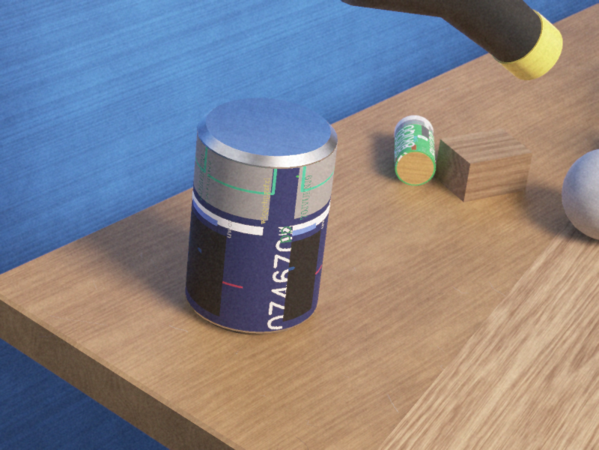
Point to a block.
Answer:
(483, 164)

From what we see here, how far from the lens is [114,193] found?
113.3 centimetres

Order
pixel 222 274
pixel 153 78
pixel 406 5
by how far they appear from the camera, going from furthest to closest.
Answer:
1. pixel 153 78
2. pixel 222 274
3. pixel 406 5

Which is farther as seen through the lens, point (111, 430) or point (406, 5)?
point (111, 430)

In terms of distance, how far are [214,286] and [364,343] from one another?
0.289 ft

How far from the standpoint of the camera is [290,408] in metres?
0.810

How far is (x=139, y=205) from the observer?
1161 millimetres

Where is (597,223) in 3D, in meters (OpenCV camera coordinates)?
(0.179, -0.001, 0.962)

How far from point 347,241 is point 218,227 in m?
0.145

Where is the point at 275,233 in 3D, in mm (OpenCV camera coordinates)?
(-13, 4, 827)

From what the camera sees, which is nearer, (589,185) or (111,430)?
(589,185)

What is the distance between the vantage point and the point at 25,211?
1067mm

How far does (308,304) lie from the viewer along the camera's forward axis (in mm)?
868

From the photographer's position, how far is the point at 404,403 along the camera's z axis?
82.4cm

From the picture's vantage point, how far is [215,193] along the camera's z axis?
0.825 metres

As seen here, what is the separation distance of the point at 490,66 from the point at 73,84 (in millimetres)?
329

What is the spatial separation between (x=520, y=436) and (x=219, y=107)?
9.16 inches

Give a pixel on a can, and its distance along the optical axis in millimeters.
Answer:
[259,214], 820 millimeters

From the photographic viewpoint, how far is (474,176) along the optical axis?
3.303ft
